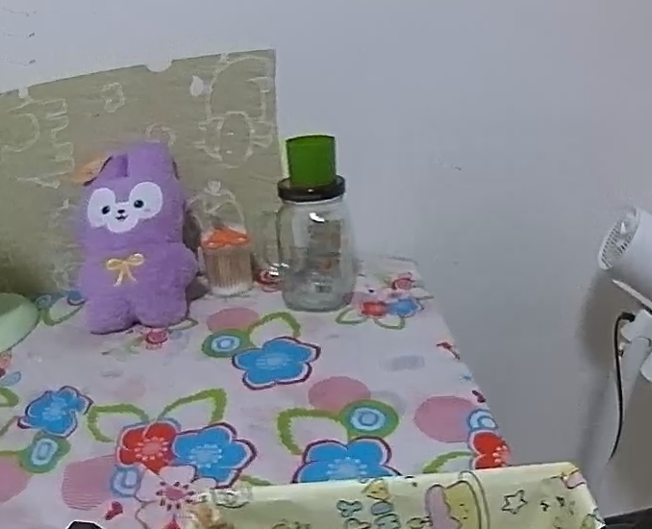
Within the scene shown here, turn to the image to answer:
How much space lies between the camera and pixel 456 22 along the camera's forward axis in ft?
2.228

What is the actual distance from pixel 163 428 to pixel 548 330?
24.00 inches

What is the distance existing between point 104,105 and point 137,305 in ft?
0.850

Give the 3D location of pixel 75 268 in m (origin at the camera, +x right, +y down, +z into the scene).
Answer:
(-0.340, -0.003, 0.760)

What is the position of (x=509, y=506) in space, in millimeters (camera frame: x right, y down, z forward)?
(93, 120, 272)

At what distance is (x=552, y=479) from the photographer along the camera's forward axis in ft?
0.884

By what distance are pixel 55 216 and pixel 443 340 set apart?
0.519 m

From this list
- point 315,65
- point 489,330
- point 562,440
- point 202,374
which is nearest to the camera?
point 202,374

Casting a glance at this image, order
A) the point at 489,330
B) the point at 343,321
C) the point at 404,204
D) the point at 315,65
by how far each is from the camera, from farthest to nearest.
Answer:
1. the point at 489,330
2. the point at 404,204
3. the point at 315,65
4. the point at 343,321

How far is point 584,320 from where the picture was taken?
2.797ft

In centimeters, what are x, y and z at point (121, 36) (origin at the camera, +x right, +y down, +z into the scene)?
(-24.5, -28.5, 65.6)

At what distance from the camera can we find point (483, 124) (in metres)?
0.731

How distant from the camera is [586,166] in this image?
29.92 inches

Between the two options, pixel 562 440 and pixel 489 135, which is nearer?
pixel 489 135

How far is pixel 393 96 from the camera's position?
71.3cm

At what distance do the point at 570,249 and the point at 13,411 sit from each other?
0.738 m

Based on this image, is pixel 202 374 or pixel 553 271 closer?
pixel 202 374

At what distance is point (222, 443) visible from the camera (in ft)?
1.483

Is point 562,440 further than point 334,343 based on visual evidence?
Yes

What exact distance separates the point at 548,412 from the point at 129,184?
73.0cm

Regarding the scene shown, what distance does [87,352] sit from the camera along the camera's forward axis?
23.71 inches

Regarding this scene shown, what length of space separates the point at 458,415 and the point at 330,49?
0.454 metres

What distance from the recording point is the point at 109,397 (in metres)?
0.520
